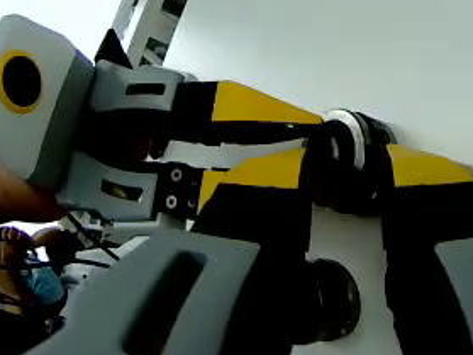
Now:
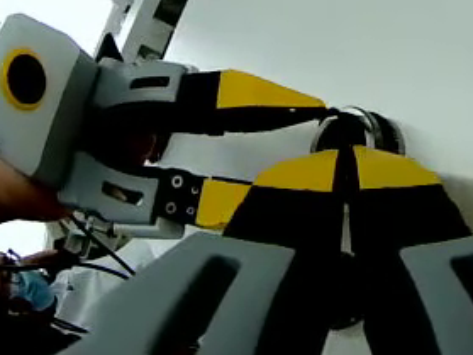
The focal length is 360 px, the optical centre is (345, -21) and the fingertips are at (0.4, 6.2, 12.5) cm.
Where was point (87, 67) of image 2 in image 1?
[83, 69]
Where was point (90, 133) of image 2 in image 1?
[87, 134]
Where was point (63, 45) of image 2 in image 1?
[59, 46]
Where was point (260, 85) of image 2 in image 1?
[257, 99]
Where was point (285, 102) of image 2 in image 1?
[283, 118]
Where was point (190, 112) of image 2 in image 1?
[185, 122]
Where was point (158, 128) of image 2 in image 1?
[154, 134]
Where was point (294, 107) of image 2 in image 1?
[292, 123]
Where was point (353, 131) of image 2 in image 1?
[341, 137]
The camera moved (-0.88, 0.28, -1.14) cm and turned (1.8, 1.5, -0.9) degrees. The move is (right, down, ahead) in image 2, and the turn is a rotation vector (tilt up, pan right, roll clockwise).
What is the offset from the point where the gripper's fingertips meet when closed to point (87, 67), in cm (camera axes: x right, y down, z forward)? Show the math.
Same point in image 1: (83, 69)
Lens distortion: too large to triangulate
Estimated depth ≈ 14.9 cm
Right of the camera ≈ -13.6 cm
Down from the camera ≈ 4.6 cm
Offset = (right, down, depth) - fingertips = (-13.6, 4.6, 14.9) - (0.4, 6.2, 12.5) = (-14.0, -1.6, 2.4) cm
Between the fingers? no
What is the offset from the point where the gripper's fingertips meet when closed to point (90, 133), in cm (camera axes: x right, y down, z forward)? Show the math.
Same point in image 1: (87, 134)
Lens distortion: too large to triangulate
Estimated depth ≈ 14.1 cm
Right of the camera ≈ -13.4 cm
Down from the camera ≈ 8.1 cm
Offset = (right, down, depth) - fingertips = (-13.4, 8.1, 14.1) - (0.4, 6.2, 12.5) = (-13.8, 1.9, 1.6) cm
Between the fingers? no
